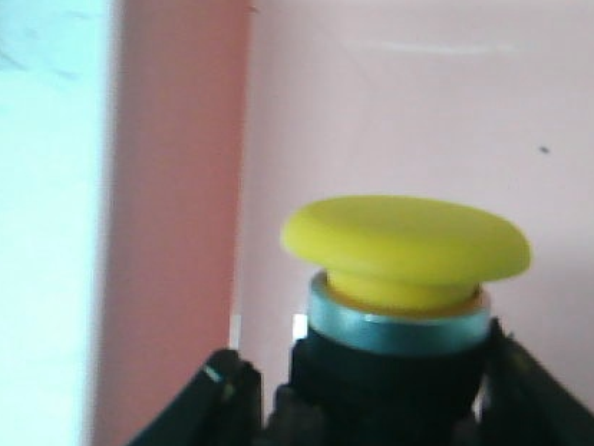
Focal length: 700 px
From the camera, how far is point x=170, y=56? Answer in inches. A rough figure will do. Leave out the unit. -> 10
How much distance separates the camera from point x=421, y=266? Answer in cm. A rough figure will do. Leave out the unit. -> 10
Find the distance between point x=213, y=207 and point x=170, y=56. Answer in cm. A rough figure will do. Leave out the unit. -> 6
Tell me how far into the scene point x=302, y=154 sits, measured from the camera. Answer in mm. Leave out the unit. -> 303
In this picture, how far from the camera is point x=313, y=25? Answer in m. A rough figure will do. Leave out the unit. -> 0.31
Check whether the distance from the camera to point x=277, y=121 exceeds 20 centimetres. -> yes
